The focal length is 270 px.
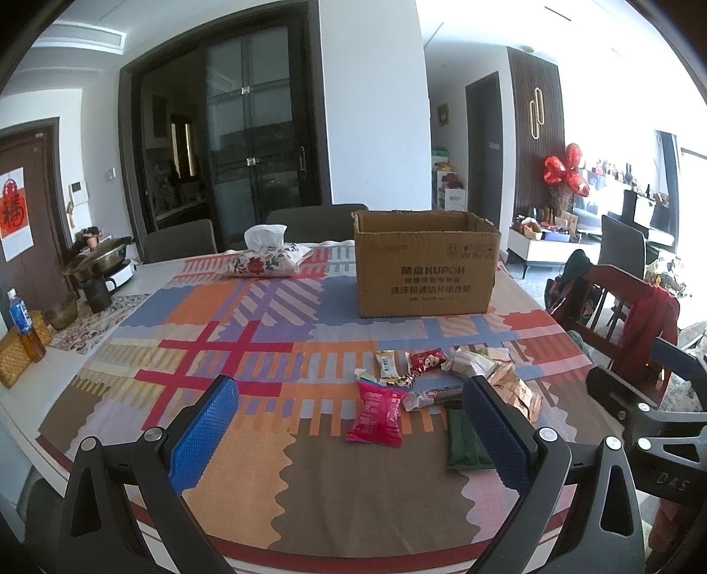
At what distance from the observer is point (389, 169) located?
1434 mm

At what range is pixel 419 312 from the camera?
0.449 metres

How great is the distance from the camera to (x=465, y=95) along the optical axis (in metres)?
2.618

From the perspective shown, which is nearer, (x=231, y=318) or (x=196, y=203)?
(x=231, y=318)

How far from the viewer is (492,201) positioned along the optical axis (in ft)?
9.186

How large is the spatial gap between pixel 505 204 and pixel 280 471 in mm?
2958

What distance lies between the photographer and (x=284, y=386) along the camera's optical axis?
0.330 m

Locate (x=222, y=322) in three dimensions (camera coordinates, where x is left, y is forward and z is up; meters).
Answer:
(0.241, 0.472, -0.043)

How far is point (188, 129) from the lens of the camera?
2809 mm

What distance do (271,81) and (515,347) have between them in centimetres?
182.9

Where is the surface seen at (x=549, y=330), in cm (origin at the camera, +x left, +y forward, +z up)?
(-34.9, 38.0, -5.3)

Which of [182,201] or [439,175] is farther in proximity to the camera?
[439,175]

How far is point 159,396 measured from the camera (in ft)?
1.000

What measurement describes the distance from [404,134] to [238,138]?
102.8cm

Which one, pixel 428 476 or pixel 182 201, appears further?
pixel 182 201

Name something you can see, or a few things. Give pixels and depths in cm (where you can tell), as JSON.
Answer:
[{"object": "worktop", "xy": [354, 499], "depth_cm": 19.8}, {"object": "table", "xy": [27, 424]}]

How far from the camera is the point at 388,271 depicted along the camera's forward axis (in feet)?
1.347

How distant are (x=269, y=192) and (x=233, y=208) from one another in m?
0.281
